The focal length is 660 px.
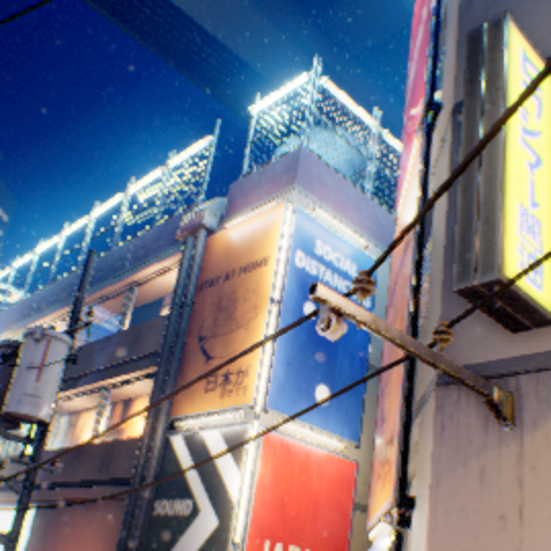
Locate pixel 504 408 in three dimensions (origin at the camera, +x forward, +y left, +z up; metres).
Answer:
(4.94, -1.79, -1.06)

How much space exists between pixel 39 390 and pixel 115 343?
18.8 feet

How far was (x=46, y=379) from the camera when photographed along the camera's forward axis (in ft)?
37.8

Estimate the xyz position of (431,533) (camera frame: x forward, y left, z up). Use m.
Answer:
(5.07, -1.27, -2.11)

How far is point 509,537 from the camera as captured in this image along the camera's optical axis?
4.59m

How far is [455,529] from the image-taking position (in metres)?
4.93

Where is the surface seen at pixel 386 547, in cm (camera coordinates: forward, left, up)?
(577, -103, -254)

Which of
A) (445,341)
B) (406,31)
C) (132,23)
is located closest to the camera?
(445,341)

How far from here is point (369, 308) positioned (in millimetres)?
14483

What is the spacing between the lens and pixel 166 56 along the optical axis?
31167mm

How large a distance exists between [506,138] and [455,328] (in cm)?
166

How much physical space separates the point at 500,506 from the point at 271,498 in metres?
7.05

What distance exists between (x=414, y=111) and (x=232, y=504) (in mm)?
6822

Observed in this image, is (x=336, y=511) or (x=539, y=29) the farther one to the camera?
(x=336, y=511)

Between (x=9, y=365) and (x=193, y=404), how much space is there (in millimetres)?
3557

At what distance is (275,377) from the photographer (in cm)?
1202

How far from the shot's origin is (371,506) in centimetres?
783

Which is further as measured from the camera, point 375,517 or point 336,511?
point 336,511

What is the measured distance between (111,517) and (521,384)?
11777mm

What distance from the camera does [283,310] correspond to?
12.6 m

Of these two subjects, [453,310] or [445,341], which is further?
[453,310]

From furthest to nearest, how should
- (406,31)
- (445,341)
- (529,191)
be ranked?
(406,31), (529,191), (445,341)

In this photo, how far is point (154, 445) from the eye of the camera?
1304 centimetres
